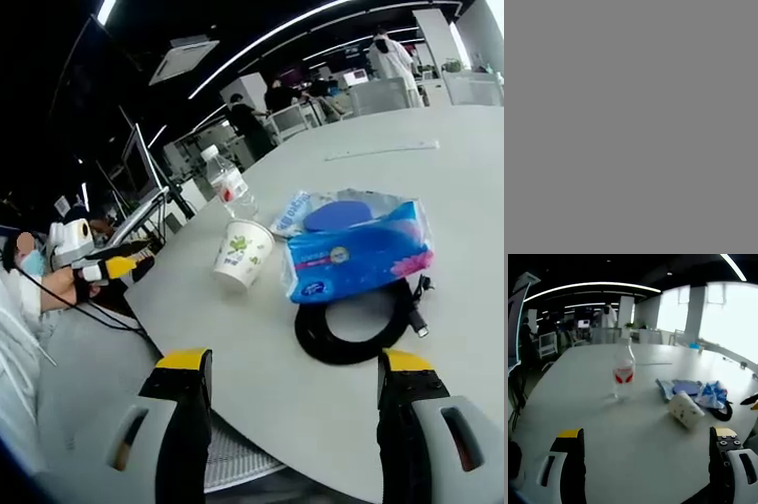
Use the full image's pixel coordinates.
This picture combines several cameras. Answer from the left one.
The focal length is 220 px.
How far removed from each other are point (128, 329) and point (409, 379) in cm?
44.9

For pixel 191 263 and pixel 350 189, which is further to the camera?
pixel 191 263

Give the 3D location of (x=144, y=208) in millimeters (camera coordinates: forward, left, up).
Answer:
(609, 332, 130)

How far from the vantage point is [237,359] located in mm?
215

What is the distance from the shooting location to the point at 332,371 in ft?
0.498

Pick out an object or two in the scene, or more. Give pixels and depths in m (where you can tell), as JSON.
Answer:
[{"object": "paper cup", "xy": [241, 254], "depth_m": 0.273}, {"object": "coiled cable", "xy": [355, 325]}, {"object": "tissue pack", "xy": [357, 258], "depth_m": 0.183}]

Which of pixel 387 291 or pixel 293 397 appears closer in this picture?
pixel 293 397

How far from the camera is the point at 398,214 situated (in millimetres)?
160

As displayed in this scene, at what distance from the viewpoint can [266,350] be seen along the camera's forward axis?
205 millimetres

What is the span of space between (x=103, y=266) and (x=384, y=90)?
164.8 cm

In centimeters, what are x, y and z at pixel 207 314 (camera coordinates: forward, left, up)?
(30.2, 6.5, -8.8)

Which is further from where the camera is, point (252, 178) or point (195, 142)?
point (195, 142)

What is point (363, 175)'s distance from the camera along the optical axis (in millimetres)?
365

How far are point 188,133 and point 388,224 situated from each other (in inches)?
229.53

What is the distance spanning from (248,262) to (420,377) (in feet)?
0.754

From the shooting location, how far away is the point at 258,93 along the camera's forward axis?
174.78 inches

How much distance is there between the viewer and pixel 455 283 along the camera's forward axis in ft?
0.435

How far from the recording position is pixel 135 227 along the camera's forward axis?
0.598 metres
